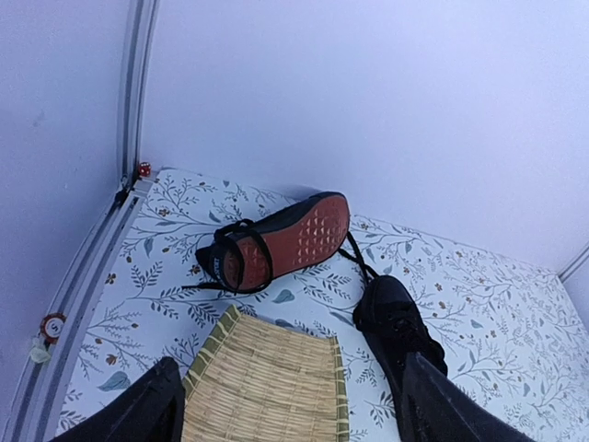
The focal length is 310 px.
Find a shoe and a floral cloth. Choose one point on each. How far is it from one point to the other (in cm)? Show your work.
Shoe: pixel (250, 253), depth ~ 35.5 cm
Floral cloth: pixel (502, 315), depth ~ 50.2 cm
Gap in the image plane ~ 48.5 cm
Depth gap = 50.2 - 35.5 = 14.7 cm
Total distance = sqrt(gap in the image plane**2 + depth gap**2) = sqrt(48.5**2 + 14.7**2) = 50.7 cm
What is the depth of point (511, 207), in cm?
57.2
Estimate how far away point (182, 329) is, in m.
0.31
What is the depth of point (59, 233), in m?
0.30
